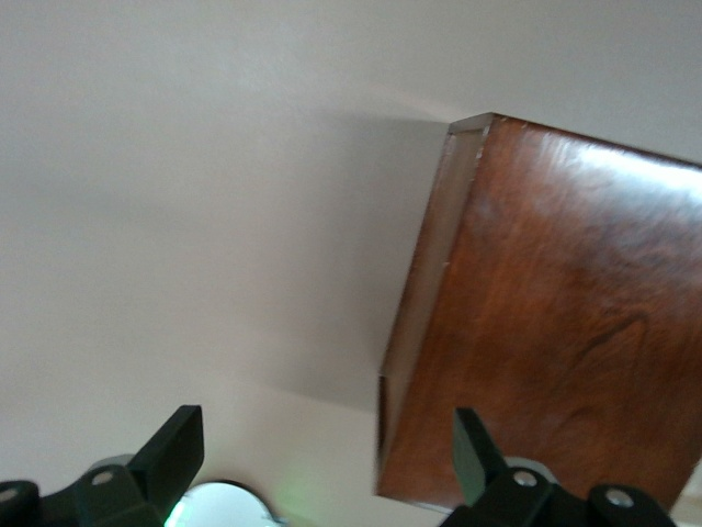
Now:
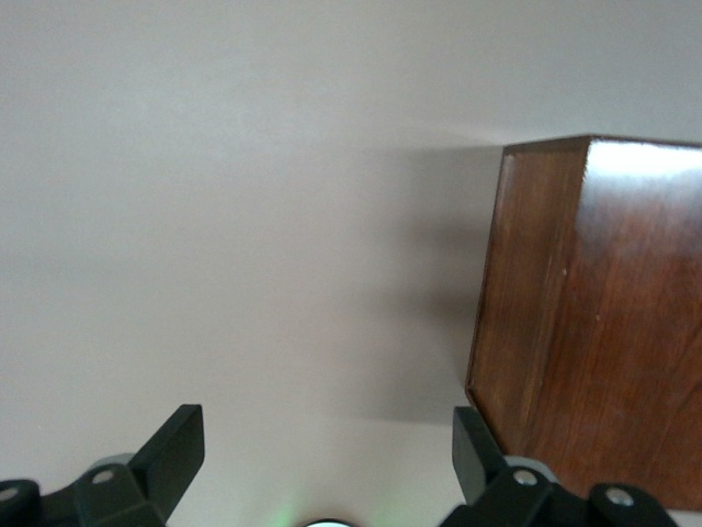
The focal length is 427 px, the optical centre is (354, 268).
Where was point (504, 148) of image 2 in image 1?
[449, 126]
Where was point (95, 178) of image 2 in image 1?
[25, 97]
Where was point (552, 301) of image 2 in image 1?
[434, 294]
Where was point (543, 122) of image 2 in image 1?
[498, 104]
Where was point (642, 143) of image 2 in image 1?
[549, 131]
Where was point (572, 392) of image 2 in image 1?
[441, 395]
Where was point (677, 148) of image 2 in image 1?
[586, 144]
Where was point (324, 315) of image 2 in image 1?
[245, 276]
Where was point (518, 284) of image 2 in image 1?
[425, 274]
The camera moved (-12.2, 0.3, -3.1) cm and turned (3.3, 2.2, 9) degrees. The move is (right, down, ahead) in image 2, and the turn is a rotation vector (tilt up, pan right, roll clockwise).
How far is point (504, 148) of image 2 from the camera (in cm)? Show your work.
In image 1: (449, 126)
Lens distortion: small
Without the rotation = (449, 126) rotated by (-3.3, -2.2, -9) degrees = (410, 142)
Parallax in x = 410 − 504 = -94 px
Pixels from centre = 410 − 354 = 56 px
Depth = (focal length × move right − pixels from centre × move ahead) ÷ parallax = (427 × (-12.2) − 56 × (-3.1)) ÷ (-94) = (-5209.4 − (-173.6)) ÷ (-94) = -5035.8 ÷ (-94) = 53.6 cm
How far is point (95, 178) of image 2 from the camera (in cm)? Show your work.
In image 1: (25, 97)
Lens distortion: small
Without the rotation = (25, 97) rotated by (-3.3, -2.2, -9) degrees = (-17, 175)
Parallax in x = -17 − 95 = -112 px
Pixels from centre = -17 − 354 = -371 px
Depth = (focal length × move right − pixels from centre × move ahead) ÷ parallax = (427 × (-12.2) − (-371) × (-3.1)) ÷ (-112) = (-5209.4 − 1150.1) ÷ (-112) = -6359.5 ÷ (-112) = 56.8 cm
